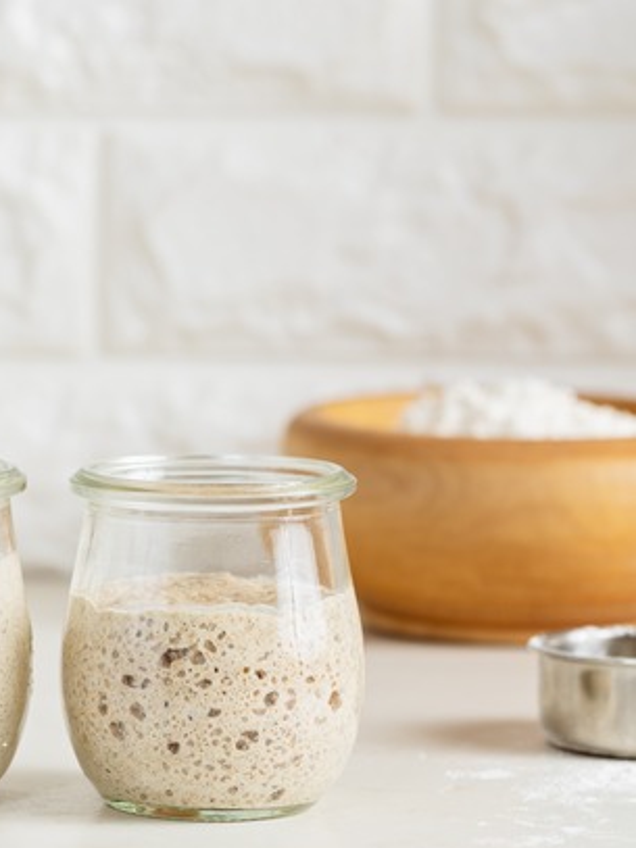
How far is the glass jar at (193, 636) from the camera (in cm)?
95.3
